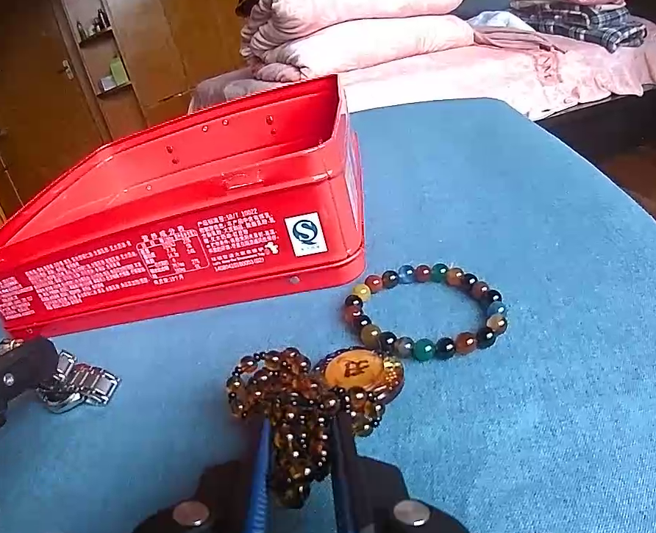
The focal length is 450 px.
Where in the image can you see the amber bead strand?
(300,417)

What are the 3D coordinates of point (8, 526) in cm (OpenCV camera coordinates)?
(-13.0, 10.2, 12.7)

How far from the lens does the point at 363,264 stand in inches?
8.79

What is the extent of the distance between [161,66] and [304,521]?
3567 mm

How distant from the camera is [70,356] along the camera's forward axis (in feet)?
0.67

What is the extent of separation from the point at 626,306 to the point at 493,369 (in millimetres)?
71

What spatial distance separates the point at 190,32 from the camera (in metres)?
3.03

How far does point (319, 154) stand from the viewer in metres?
0.19

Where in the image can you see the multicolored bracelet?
[425,307]

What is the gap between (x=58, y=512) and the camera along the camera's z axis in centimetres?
13.2

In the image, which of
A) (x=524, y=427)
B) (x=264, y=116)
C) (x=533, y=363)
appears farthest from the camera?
(x=264, y=116)

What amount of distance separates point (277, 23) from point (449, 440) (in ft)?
4.16

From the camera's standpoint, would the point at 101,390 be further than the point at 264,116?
No

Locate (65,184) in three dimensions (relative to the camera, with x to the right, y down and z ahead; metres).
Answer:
(-0.226, -0.078, 0.343)

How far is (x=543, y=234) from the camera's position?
219 millimetres

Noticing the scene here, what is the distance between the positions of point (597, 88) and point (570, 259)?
1.50 metres

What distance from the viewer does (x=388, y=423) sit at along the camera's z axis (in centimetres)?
14.3

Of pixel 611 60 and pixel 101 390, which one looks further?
pixel 611 60

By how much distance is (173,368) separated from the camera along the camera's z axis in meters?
0.19
